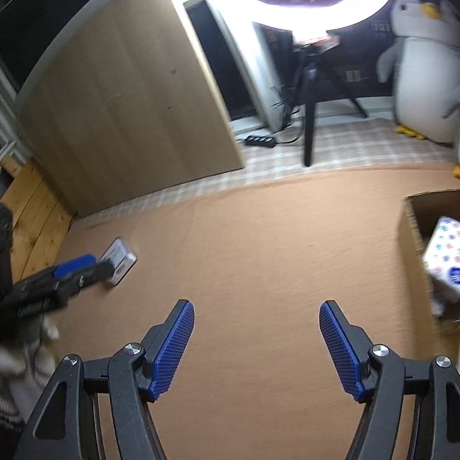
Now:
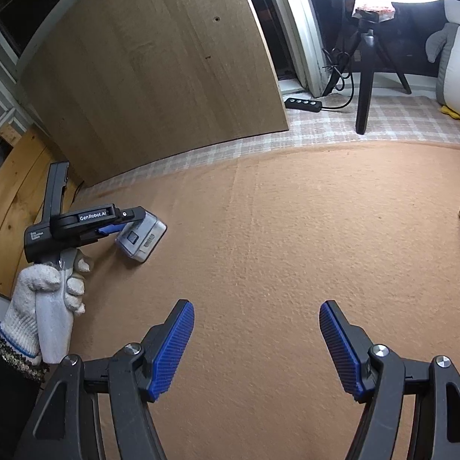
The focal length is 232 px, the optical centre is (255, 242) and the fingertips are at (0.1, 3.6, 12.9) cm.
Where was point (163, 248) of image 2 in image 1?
[134, 275]
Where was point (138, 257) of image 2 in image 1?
[112, 281]
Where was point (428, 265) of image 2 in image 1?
[354, 289]
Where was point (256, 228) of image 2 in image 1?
[206, 259]
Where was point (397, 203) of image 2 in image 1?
[330, 231]
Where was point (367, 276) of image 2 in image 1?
[291, 300]
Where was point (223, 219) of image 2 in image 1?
[182, 251]
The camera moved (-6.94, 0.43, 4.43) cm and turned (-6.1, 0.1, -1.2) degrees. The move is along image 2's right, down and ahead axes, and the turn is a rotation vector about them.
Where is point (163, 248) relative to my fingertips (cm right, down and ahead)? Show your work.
Match in image 1: (134, 275)
Lens distortion: too large to triangulate
Estimated depth ~ 30.0 cm
Right of the camera ~ -12.6 cm
Down from the camera ~ 0.7 cm
From the fingertips = (right, down, depth) - fingertips = (-12.6, 0.7, 30.0) - (0.1, 3.6, 12.9) = (-12.7, -2.9, 17.1) cm
Between the fingers? no
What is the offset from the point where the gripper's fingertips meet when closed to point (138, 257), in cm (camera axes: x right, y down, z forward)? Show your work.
Match in image 1: (112, 281)
Lens distortion: too large to triangulate
Estimated depth ~ 29.2 cm
Right of the camera ~ -16.2 cm
Down from the camera ~ 2.0 cm
From the fingertips = (right, down, depth) - fingertips = (-16.2, 2.0, 29.2) - (0.1, 3.6, 12.9) = (-16.3, -1.6, 16.3) cm
Between the fingers? no
